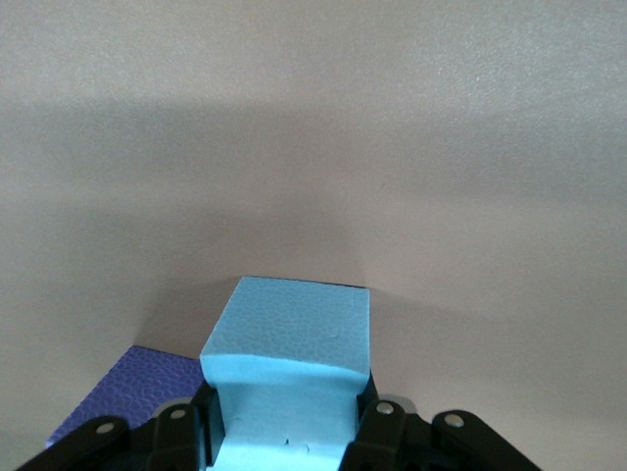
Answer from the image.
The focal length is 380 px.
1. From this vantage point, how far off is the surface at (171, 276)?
18.0 centimetres
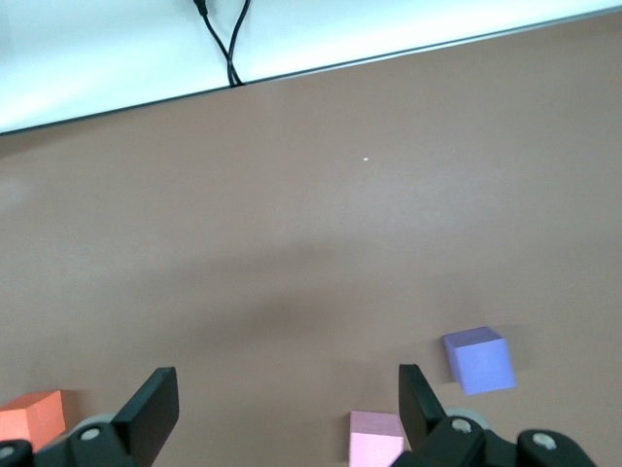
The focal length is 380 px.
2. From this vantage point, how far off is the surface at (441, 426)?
10.5 centimetres
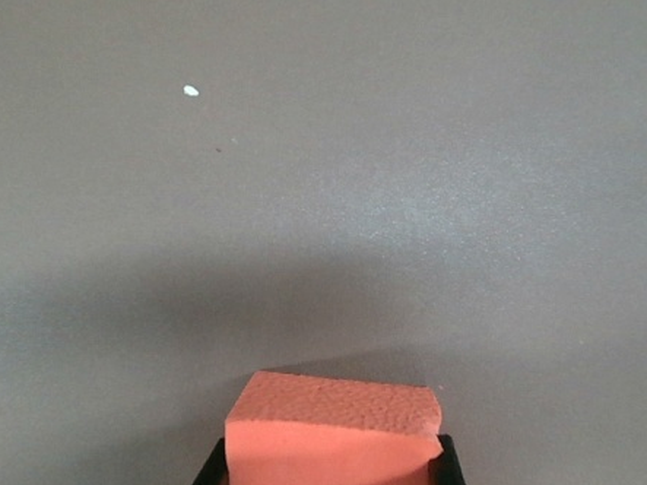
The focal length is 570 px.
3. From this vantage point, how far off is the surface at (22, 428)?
19.5 centimetres
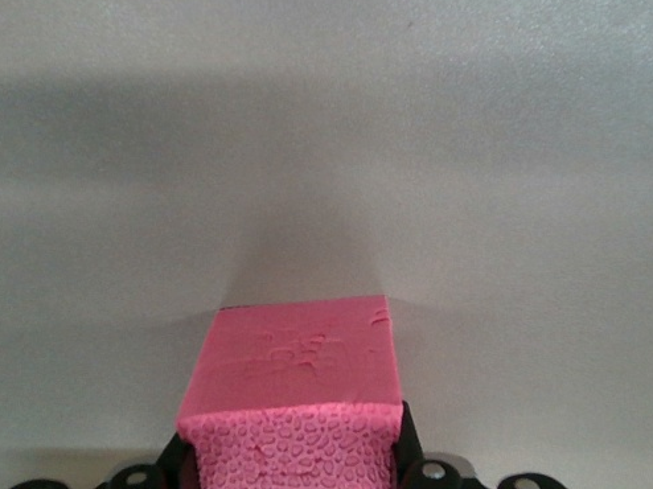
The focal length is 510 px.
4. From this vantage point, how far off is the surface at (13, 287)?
18.1 centimetres
